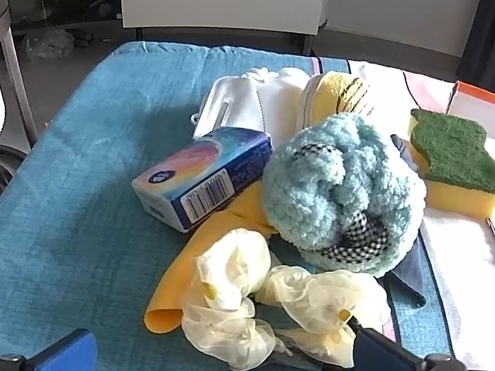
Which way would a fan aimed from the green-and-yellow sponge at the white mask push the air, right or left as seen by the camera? Left.
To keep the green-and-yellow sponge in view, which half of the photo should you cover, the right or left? Left.
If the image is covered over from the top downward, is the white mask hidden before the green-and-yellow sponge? Yes.
